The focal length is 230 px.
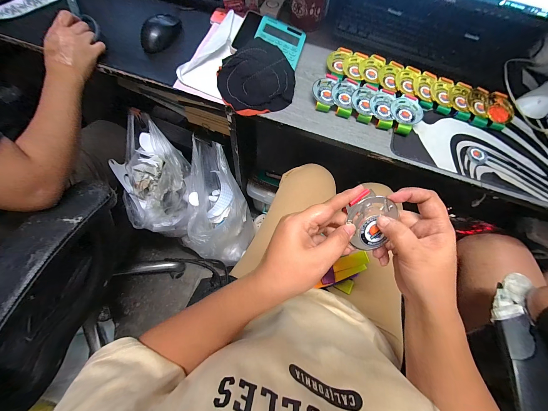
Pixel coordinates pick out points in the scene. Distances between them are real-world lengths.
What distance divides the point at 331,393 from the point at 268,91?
47.8cm

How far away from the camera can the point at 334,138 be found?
0.45 meters

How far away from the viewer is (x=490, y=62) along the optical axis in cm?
53.5

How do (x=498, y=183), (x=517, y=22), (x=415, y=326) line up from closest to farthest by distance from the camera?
1. (x=415, y=326)
2. (x=498, y=183)
3. (x=517, y=22)

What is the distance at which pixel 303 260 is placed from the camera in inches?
8.72

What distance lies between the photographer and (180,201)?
2.046 feet

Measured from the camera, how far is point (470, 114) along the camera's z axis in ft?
1.56

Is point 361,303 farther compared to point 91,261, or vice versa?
point 91,261

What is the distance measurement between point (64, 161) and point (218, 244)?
0.39 metres

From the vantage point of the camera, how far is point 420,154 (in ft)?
1.46

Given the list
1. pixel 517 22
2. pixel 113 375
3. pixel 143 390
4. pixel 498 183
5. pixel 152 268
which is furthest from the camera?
pixel 152 268

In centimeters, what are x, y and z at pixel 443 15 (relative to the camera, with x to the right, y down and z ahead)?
(37.6, -42.1, 51.6)

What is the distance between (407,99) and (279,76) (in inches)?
10.25

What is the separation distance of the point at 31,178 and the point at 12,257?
0.12 metres

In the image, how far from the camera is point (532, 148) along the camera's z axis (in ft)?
1.55

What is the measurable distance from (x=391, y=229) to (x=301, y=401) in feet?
0.57

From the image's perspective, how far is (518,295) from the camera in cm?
39.6

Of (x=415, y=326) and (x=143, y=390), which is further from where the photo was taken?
(x=415, y=326)

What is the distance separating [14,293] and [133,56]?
47.5 centimetres

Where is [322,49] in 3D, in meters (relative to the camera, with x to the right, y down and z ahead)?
(0.114, -0.369, 0.552)

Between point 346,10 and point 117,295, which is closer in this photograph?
point 346,10

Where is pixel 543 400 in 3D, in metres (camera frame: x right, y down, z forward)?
(0.378, 0.273, 0.326)

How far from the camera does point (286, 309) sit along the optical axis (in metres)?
0.36
